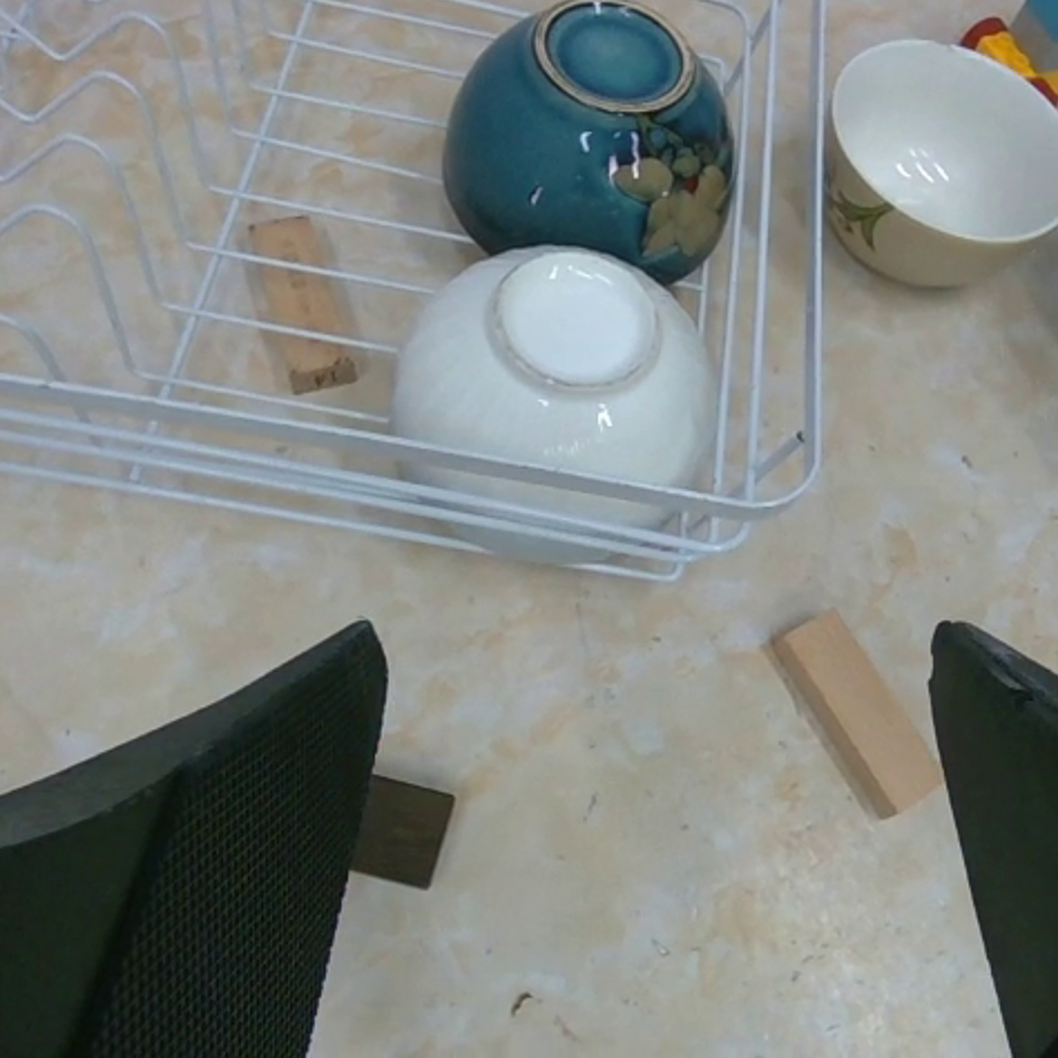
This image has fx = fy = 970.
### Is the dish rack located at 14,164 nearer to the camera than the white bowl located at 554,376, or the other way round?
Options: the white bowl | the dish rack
the white bowl

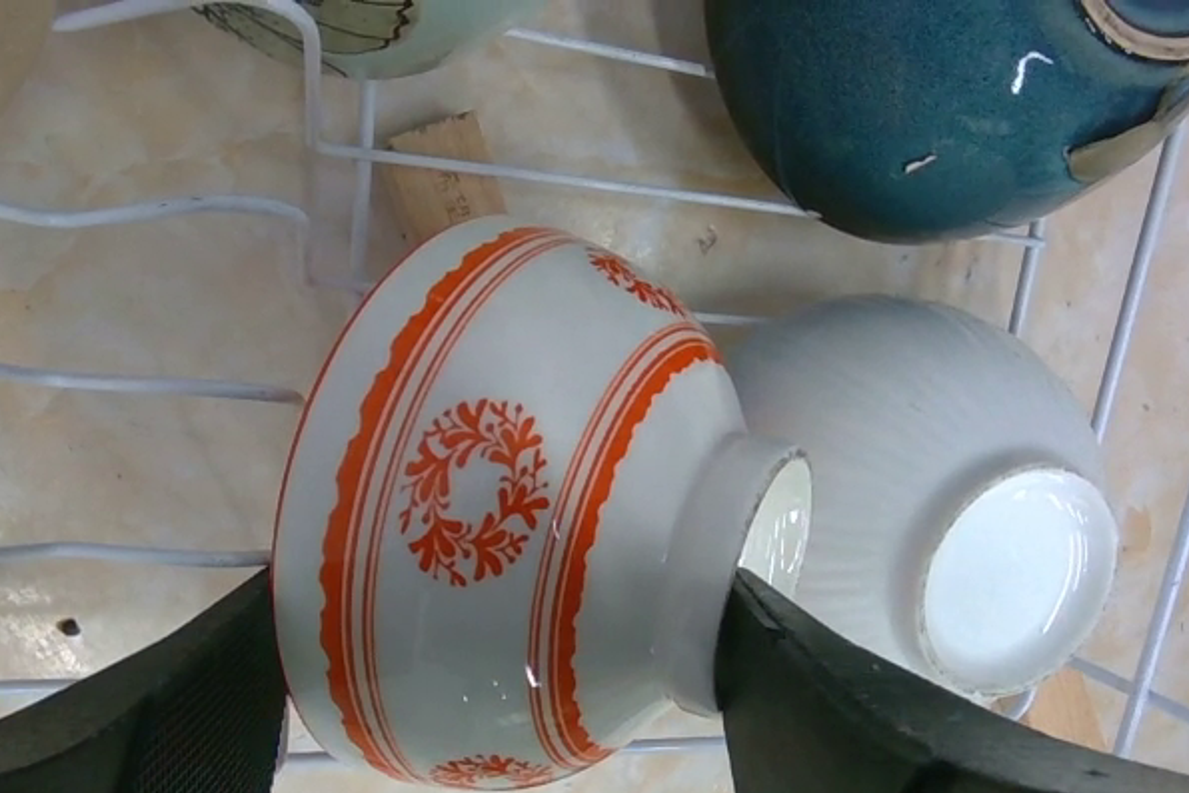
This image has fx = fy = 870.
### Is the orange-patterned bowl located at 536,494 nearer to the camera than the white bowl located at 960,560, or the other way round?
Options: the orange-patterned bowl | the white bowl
the orange-patterned bowl

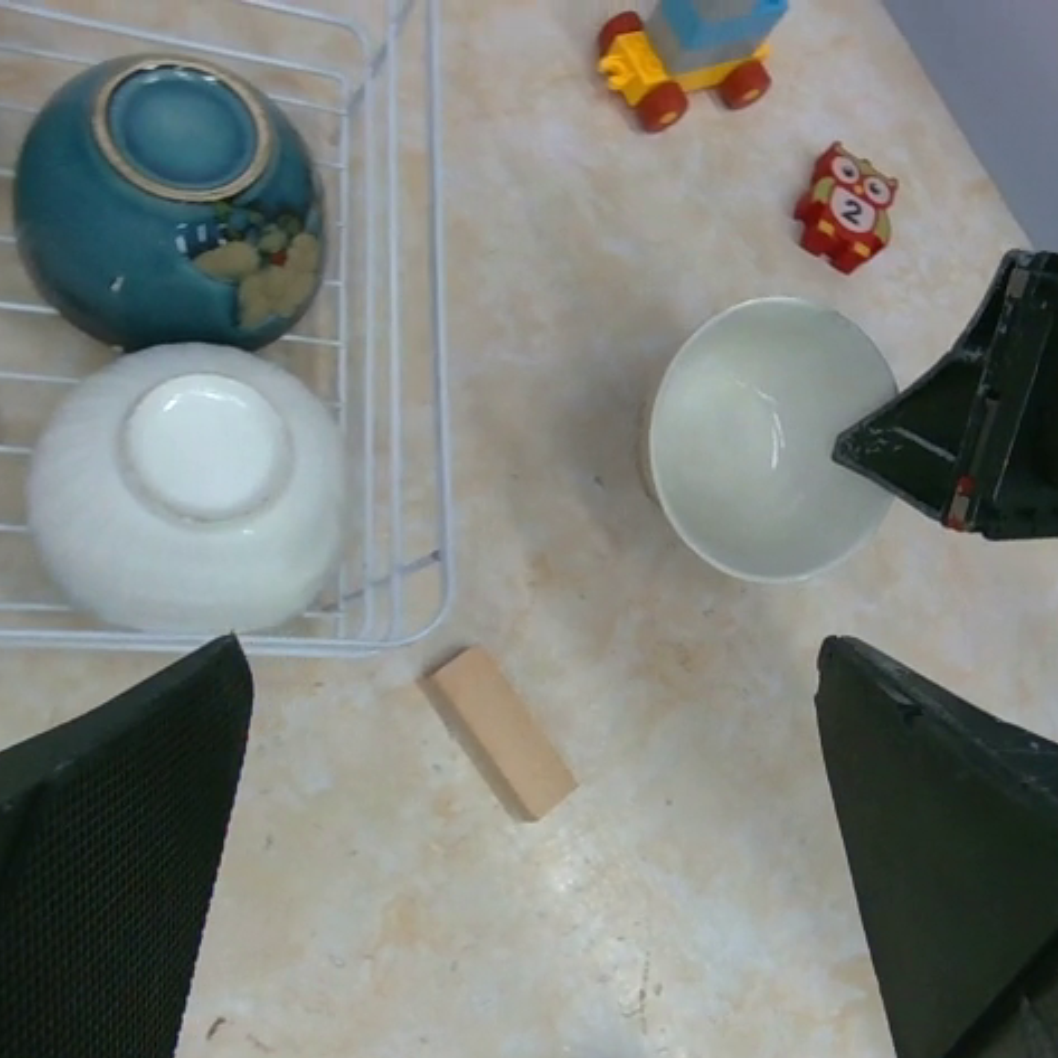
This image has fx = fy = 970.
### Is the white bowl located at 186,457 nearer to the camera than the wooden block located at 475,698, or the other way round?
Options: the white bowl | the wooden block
the white bowl

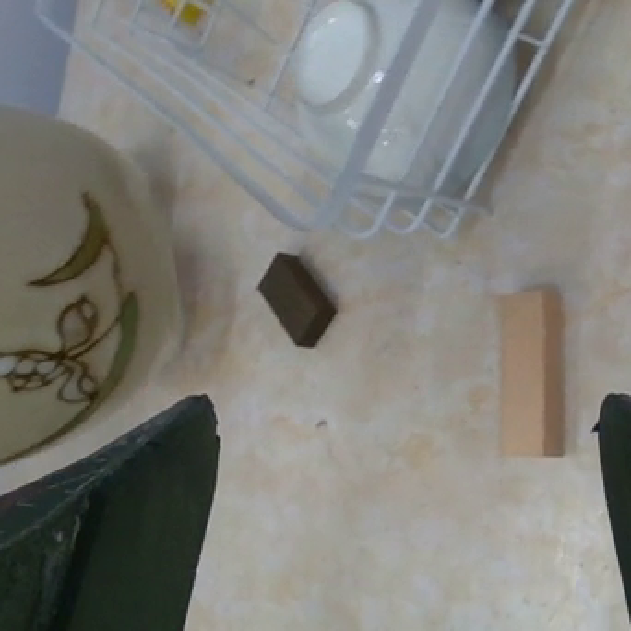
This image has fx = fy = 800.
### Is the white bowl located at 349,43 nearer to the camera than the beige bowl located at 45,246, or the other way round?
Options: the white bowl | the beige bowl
the beige bowl

